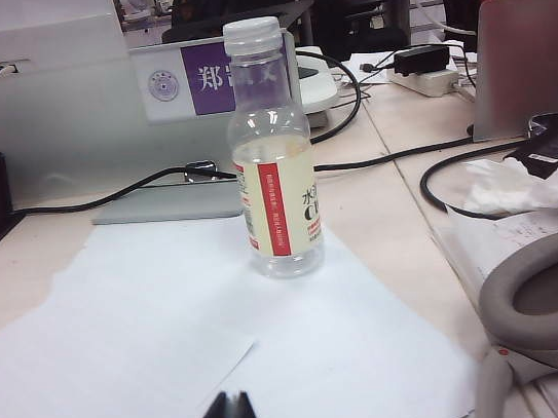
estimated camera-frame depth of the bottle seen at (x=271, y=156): 0.35 m
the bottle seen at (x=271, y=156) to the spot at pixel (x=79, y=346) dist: 0.21 m
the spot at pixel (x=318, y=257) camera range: 0.40 m
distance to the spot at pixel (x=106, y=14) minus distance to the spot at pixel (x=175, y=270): 0.22 m
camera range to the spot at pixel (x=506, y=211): 0.43 m
